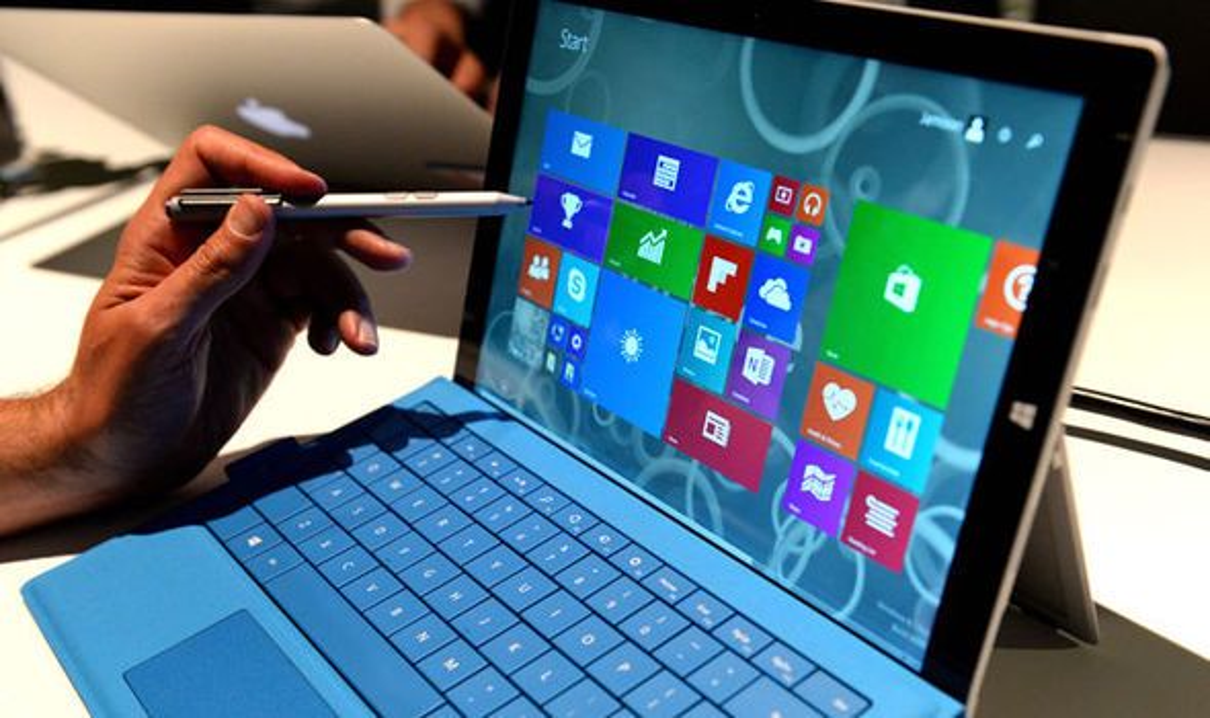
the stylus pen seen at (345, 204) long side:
130 millimetres
